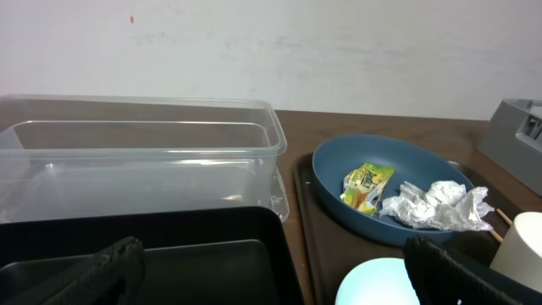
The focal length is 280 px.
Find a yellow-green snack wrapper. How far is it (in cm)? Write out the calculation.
Pixel: (371, 176)
Edges: (347, 176), (382, 191)
Size in pixels = √((382 − 347)² + (191 − 176)²) = 38 px
Real size ≈ 5.0 cm
Distance from the camera = focal length × real size ÷ size in pixels = 280 × 5.0 ÷ 38 = 36.8 cm
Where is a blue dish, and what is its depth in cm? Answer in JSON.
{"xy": [349, 151], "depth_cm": 42.3}
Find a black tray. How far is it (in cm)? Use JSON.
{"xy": [218, 259], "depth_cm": 27.7}
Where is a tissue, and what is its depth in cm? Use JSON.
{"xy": [445, 208], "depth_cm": 29.3}
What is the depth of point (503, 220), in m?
0.363
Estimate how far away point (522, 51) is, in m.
0.590
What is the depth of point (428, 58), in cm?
58.0
